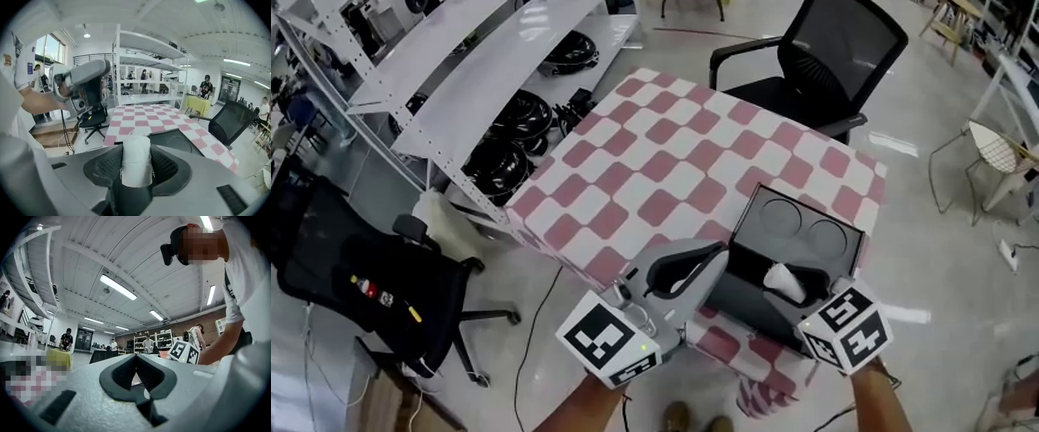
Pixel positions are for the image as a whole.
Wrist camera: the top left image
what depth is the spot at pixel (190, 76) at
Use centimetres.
Close to 422.6 cm.
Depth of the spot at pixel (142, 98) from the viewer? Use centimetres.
138.5 cm.
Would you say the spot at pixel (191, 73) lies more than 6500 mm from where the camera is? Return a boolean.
false
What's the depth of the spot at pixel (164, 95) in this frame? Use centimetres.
196.6 cm.
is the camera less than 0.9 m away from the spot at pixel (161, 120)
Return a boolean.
true
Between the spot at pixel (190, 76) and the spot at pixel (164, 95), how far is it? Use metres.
roughly 4.511 m
